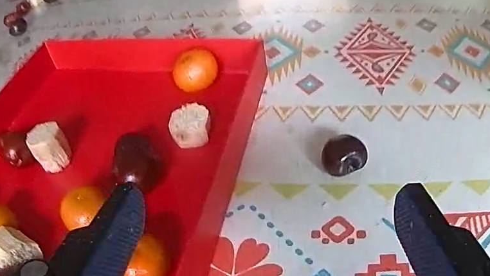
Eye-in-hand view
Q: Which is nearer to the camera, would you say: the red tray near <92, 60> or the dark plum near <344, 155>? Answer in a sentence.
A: The dark plum is nearer.
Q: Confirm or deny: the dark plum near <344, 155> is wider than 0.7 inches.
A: yes
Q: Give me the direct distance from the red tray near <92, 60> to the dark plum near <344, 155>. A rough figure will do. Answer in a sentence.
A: I'd say 10 inches.
